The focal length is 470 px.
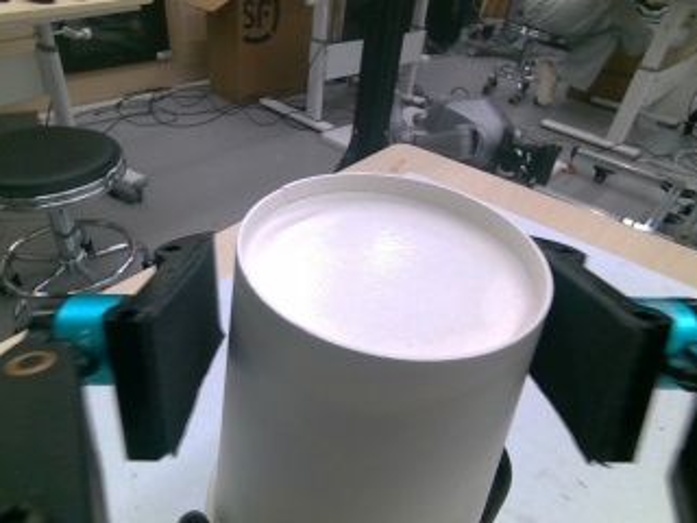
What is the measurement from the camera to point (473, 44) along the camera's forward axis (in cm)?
398.1

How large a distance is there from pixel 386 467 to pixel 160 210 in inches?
65.03

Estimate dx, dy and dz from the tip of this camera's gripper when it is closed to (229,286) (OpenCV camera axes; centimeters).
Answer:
(-9.8, 1.3, 25.8)

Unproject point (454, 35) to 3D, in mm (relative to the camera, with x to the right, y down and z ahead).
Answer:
(868, -1869, 3956)

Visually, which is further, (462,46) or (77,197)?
(462,46)

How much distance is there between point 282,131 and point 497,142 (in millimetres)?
965

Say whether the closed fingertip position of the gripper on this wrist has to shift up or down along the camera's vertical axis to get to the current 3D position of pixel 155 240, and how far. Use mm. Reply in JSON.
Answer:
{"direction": "up", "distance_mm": 72}

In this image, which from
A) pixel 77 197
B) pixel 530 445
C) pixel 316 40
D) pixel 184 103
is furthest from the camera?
pixel 184 103

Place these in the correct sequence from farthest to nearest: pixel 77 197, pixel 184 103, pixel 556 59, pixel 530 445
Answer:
pixel 556 59 → pixel 184 103 → pixel 77 197 → pixel 530 445

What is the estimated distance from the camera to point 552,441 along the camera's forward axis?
295 mm

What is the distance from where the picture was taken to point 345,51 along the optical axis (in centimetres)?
210.8

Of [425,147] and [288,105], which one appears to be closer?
[425,147]

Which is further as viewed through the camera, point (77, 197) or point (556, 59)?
point (556, 59)

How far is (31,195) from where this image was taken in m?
0.86

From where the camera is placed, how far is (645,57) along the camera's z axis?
7.341 feet

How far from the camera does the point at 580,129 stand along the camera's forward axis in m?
2.55

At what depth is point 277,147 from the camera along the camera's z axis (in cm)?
208.0

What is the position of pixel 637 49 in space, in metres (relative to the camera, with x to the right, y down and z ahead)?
(1.532, -1.132, 2.593)

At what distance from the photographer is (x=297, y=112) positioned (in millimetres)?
2351

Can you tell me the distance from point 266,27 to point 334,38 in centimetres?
41.0

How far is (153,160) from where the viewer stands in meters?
1.87

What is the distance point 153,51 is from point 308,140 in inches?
39.96

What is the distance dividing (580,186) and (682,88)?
4.332ft

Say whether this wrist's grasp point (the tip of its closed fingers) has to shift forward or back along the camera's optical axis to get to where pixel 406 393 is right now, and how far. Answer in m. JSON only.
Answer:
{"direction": "back", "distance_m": 0.044}

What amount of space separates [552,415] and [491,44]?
4.16 metres

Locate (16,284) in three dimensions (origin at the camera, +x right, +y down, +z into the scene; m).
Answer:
(-0.867, 0.060, 1.175)

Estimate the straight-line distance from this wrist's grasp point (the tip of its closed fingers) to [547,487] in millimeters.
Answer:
225
